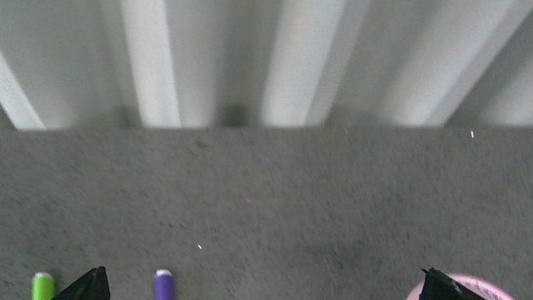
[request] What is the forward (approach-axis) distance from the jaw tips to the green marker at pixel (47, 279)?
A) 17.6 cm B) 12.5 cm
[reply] A) 17.6 cm
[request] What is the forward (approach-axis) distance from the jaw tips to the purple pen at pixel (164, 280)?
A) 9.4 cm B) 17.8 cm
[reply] B) 17.8 cm
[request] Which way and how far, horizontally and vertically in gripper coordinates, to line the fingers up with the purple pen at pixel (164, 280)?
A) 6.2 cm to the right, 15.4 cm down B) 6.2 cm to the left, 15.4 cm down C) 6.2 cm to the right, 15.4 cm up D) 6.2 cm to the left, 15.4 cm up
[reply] B) 6.2 cm to the left, 15.4 cm down
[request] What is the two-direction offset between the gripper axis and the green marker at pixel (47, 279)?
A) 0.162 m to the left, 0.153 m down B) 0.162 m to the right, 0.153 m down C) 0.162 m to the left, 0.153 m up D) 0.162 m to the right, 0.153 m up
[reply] A) 0.162 m to the left, 0.153 m down
